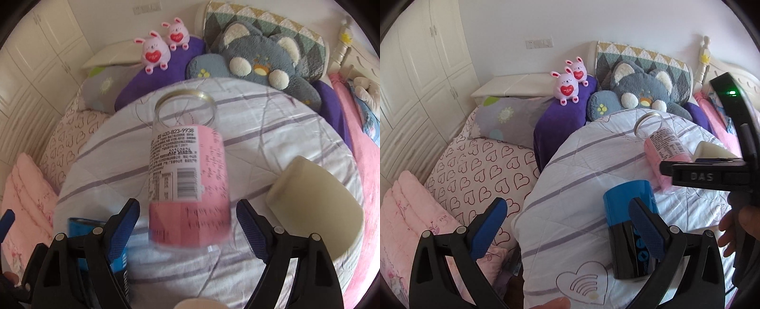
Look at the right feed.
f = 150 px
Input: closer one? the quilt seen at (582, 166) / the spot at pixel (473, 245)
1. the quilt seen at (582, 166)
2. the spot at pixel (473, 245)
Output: 2
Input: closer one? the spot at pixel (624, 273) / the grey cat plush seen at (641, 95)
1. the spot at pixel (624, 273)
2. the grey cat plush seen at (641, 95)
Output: 1
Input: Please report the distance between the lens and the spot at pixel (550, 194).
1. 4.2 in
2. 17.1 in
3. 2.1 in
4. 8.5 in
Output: 4
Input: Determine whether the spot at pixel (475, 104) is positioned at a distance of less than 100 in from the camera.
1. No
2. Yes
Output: 2
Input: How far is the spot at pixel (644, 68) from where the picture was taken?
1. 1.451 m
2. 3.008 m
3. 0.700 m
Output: 3
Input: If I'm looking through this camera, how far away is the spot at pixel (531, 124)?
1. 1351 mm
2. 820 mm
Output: 2
